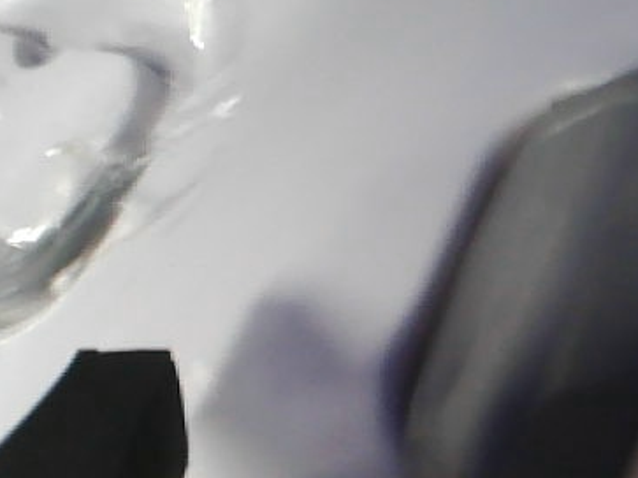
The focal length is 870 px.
- Of the spot at 403,331 and the spot at 29,7, which sits deeper in the scene?
A: the spot at 403,331 B: the spot at 29,7
- B
- Need to know the nearer one: the spot at 503,433 or the spot at 412,92.
A: the spot at 412,92 B: the spot at 503,433
- B
- Tell me how far into the scene the spot at 343,144 sits, measured from the camera.
A: 7.6cm B: 13.5cm
- B
- Tell me the distance between the spot at 468,20 and the spot at 412,92. I need it in centimetres.
- 1.5cm
- Judging from the image, how far is the spot at 343,144 from the spot at 29,7?
A: 18.0cm B: 8.4cm
- B
- Which of these two is further from the camera: the spot at 468,20, the spot at 51,55?
A: the spot at 468,20 B: the spot at 51,55
- B
- Can you measure the spot at 51,55 to the spot at 403,331?
A: 66.0cm B: 9.1cm C: 34.2cm D: 17.7cm
- B
